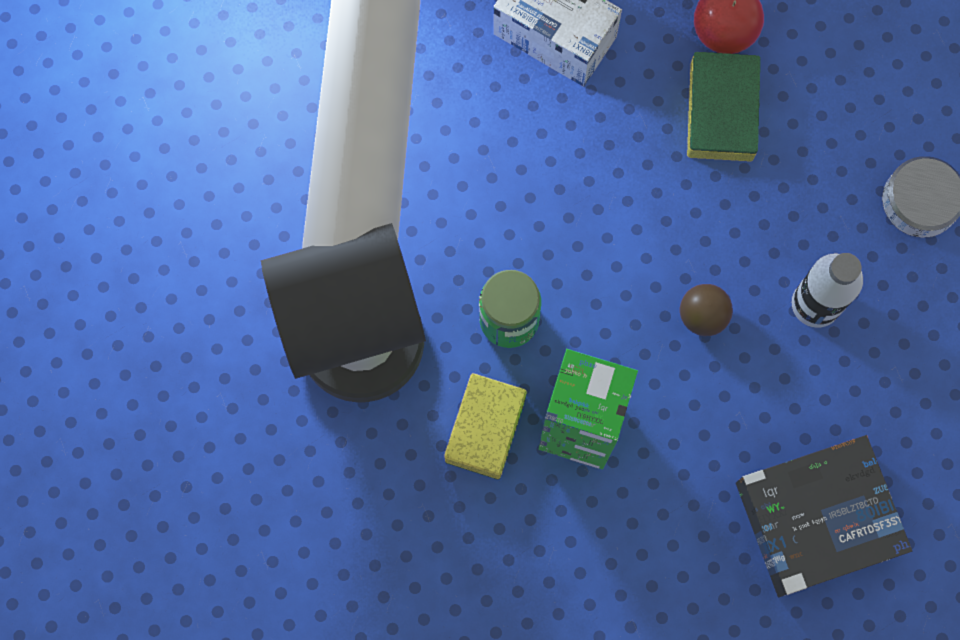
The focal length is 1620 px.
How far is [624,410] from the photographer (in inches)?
61.13

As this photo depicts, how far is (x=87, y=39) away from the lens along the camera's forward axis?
185.1 centimetres

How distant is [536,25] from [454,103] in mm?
134

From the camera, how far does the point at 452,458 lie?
1.699 meters

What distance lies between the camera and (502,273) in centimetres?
168.1

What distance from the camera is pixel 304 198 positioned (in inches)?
71.13

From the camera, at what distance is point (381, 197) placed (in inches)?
53.22

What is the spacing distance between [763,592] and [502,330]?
0.389 m

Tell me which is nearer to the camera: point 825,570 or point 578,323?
point 825,570

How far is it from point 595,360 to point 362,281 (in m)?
0.342

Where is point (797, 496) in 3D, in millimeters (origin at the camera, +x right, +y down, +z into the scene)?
(328, 182, 1678)

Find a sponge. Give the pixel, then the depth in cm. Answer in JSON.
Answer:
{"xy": [724, 106], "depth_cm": 179.5}

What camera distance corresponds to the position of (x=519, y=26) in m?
1.784

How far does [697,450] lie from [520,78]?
46.4 cm

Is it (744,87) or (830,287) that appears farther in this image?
(744,87)

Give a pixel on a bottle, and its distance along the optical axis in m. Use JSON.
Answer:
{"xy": [828, 289], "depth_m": 1.655}

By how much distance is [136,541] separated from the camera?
172.1 cm

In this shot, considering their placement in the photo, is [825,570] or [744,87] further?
[744,87]

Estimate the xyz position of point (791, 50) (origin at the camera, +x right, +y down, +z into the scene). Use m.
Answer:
(0.354, -0.306, 1.844)
